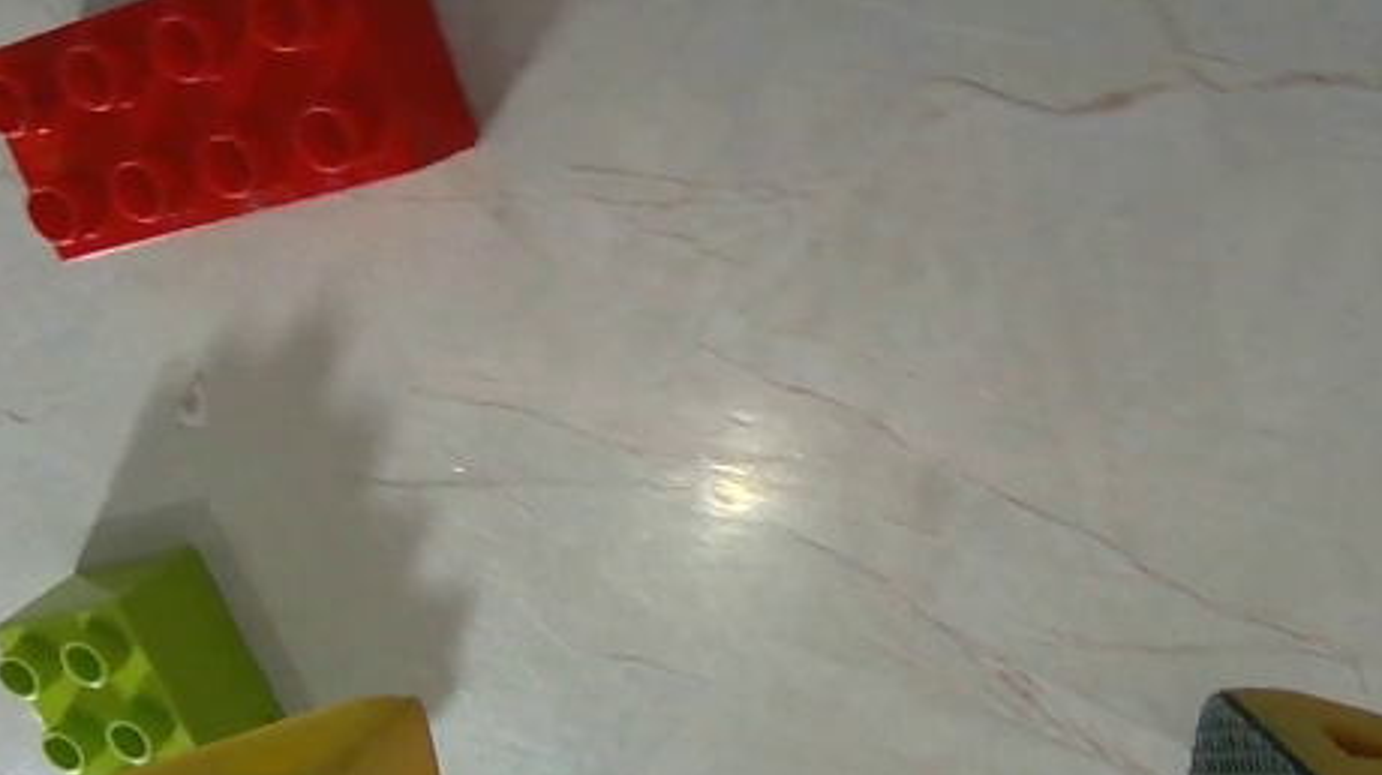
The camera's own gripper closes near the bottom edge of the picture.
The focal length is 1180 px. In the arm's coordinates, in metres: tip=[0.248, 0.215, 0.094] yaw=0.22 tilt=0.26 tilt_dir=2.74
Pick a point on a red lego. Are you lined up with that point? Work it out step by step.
Red lego: at (223, 91)
Going straight down, the gripper lands at: (934, 387)
Gap right in the picture ≈ -0.094 m
Gap up in the picture ≈ 0.043 m
Picture right, in the arm's axes = (cos(yaw), sin(yaw)) = (cos(0.22), sin(0.22)) = (0.976, 0.218)
Picture up, in the arm's axes = (-sin(yaw), cos(yaw)) = (-0.218, 0.976)
Move = gap right * picture right + gap up * picture up = -0.094 * (0.976, 0.218) + 0.043 * (-0.218, 0.976) = (-0.101, 0.021) m
Goal = tip + move = (0.248, 0.215) + (-0.101, 0.021) = (0.147, 0.236) m
Length of the move = sqrt((-0.101)^2 + 0.021^2) = 0.103 m
Lined up (within 0.02 m)? 0.103 >= 0.02, so no
